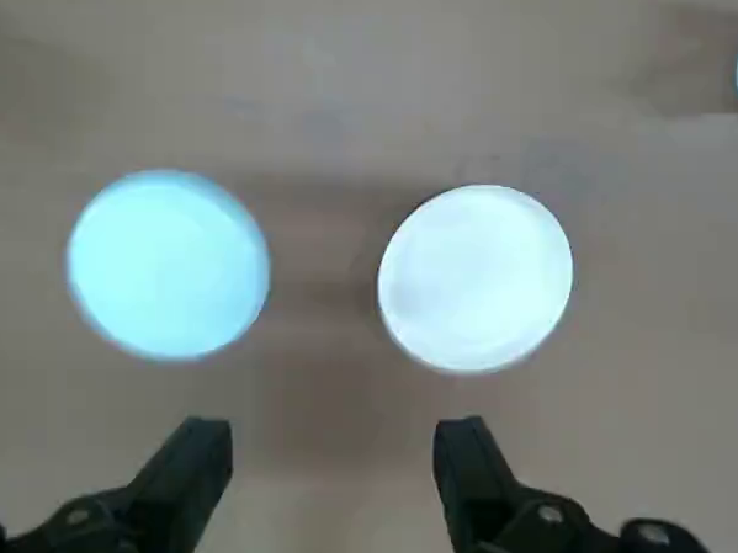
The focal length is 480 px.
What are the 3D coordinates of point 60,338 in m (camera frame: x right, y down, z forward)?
(-0.301, 0.060, 0.461)

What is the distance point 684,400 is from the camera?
20.61 inches

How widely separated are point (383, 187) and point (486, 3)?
0.567 ft

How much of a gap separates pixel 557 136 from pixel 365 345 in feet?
0.876

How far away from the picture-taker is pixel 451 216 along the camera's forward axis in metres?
0.442

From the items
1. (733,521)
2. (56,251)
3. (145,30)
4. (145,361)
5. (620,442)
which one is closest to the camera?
(145,30)

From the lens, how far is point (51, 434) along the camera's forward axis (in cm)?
49.3

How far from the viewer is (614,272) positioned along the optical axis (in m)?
0.471

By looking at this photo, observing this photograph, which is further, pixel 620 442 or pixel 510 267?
pixel 620 442

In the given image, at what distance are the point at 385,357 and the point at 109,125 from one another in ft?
1.085

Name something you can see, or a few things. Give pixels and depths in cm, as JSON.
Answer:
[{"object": "white plate", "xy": [473, 278], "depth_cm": 46.2}, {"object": "blue plate", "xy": [169, 262], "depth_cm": 41.3}]

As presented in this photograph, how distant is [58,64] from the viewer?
388mm

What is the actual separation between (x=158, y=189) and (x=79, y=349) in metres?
0.193

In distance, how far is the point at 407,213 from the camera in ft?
1.450

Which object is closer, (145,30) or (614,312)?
(145,30)

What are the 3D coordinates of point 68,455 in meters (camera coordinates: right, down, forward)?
(-0.321, 0.191, 0.502)

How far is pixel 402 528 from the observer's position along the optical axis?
1.829 feet

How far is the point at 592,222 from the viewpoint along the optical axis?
454mm
